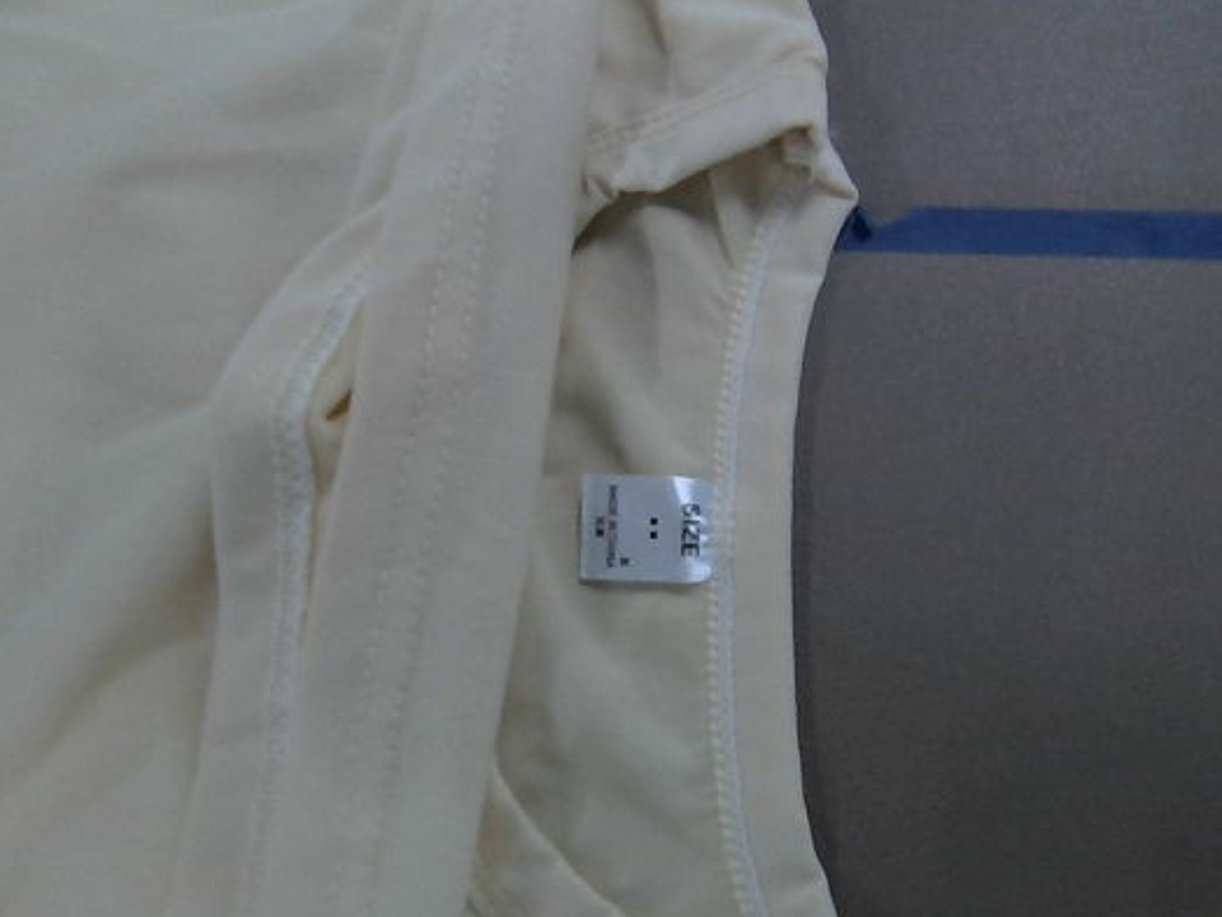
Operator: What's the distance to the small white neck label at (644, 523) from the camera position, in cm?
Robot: Roughly 20.4 cm.
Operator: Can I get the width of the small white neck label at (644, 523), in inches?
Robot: I'd say 1.0 in.
